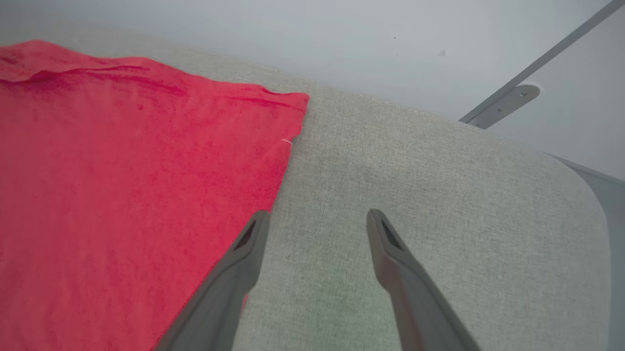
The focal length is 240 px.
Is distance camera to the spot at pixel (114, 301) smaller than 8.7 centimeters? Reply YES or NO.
NO
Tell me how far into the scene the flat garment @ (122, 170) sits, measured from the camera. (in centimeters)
19.9 centimeters.
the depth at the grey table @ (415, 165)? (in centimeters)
About 22.1 centimeters from the camera.
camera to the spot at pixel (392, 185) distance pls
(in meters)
0.213 meters from the camera.
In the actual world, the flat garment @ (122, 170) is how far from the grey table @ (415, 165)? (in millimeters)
256 millimeters or so.
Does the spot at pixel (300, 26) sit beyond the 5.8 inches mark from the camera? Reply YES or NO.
YES
